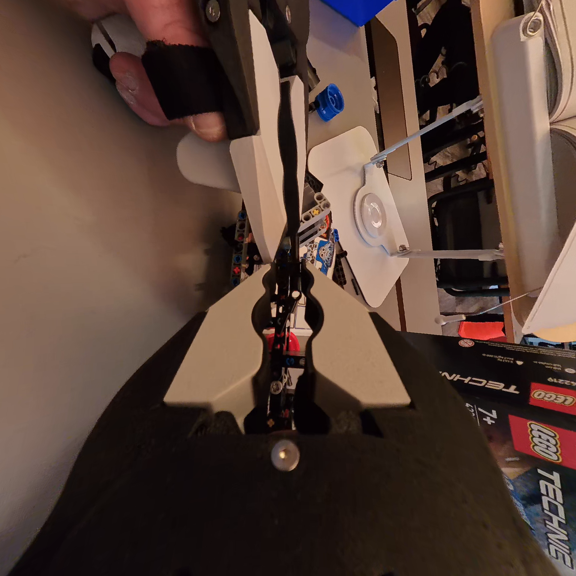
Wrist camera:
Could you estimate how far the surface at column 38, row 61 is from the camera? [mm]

137 mm

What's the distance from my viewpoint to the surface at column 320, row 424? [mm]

127 mm

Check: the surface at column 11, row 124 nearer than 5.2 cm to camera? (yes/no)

no

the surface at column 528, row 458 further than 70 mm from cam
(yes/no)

yes

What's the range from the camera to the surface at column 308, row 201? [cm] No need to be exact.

17 cm

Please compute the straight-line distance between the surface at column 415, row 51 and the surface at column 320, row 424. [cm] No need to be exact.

262 cm

